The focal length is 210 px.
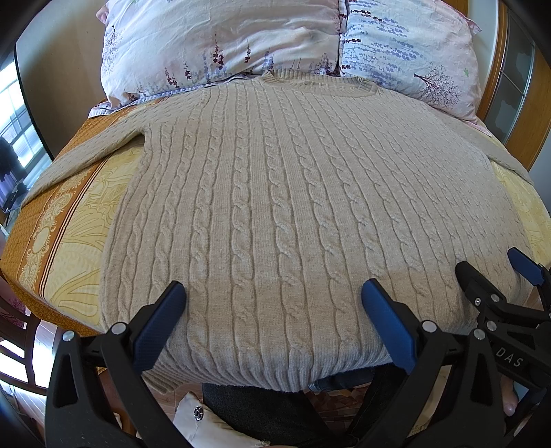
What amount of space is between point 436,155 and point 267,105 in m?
0.23

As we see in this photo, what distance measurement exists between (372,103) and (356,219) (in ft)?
0.85

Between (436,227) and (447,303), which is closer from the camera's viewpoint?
(447,303)

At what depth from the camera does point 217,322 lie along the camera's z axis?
9.6 cm

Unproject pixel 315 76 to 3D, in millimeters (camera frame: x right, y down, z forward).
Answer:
(78, -282, 326)

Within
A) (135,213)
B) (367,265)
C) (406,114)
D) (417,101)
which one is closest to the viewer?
(367,265)

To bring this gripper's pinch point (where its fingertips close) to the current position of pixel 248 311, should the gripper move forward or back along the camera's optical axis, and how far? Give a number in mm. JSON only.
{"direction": "back", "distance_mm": 31}

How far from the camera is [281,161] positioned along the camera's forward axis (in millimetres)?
169

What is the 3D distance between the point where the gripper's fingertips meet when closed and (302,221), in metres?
0.04

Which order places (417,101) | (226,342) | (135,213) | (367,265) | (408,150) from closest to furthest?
1. (226,342)
2. (367,265)
3. (135,213)
4. (408,150)
5. (417,101)

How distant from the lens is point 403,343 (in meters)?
0.06

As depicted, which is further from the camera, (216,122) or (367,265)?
(216,122)

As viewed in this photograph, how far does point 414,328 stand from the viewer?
61mm

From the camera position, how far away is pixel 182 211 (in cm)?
13.5

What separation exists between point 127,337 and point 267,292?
0.234ft

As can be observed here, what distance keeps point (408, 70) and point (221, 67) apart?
36.8 centimetres

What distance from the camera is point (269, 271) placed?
0.367ft

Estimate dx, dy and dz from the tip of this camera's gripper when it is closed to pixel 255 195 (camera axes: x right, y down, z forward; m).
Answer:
(-0.013, -0.055, 0.014)

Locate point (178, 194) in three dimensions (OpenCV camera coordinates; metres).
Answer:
(-0.071, -0.023, 0.145)

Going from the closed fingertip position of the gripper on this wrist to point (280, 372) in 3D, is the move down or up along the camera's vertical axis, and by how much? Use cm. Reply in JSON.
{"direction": "down", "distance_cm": 4.1}

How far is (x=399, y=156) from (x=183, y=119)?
250 millimetres

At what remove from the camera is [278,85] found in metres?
0.30

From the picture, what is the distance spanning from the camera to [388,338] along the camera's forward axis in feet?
0.24

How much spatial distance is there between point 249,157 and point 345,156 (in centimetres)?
8.4

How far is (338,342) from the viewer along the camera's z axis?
9.1 cm

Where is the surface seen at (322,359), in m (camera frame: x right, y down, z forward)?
(0.024, 0.068, 0.090)

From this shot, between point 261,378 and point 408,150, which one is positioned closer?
point 261,378
